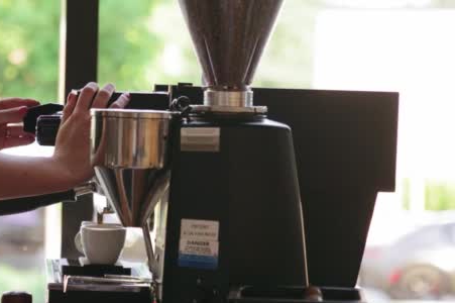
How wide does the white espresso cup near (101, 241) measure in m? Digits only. 0.08
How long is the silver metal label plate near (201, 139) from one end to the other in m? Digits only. 0.05
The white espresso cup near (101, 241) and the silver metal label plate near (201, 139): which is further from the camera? white espresso cup
